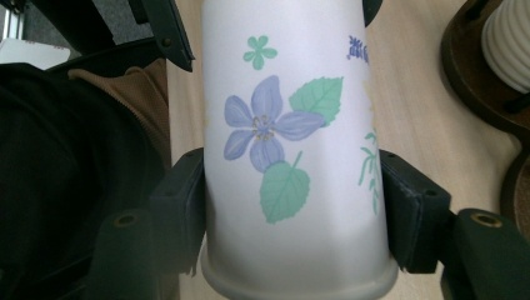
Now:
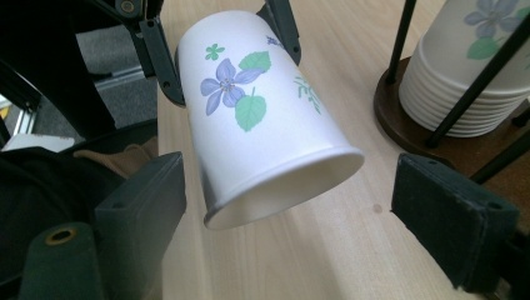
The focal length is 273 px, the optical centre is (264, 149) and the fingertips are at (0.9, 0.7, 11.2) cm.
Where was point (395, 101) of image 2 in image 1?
[475, 45]
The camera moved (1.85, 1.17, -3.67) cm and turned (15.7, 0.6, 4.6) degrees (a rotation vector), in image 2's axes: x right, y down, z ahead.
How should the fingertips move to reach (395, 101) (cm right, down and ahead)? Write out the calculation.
In image 1: (475, 45)
Lens distortion: small
With the camera's turn undone = (475, 45) rotated by (-15.7, -0.6, -4.6) degrees = (451, 110)
Parallax in x = 451 - 395 = 56 px
Pixels from centre = 451 - 264 = 187 px
Depth = (focal length × move right - pixels from centre × move ahead) / parallax = (273 × 1.85 - 187 × (-3.67)) / 56 = (505.05 - (-686.29)) / 56 = 1191.34 / 56 = 21.3 cm
Right of the camera = (x - centre x) × depth / focal length = (395 - 264) × 21.3 / 273 = 10.2 cm
Down from the camera = (y - centre y) × depth / focal length = (101 - 149) × 21.3 / 273 = -3.7 cm
From the fingertips = (right, down, depth) - fingertips = (10.2, -3.7, 21.3) - (0.9, 0.7, 11.2) = (9.3, -4.4, 10.1) cm
Would closing now pinch that exact spot? no
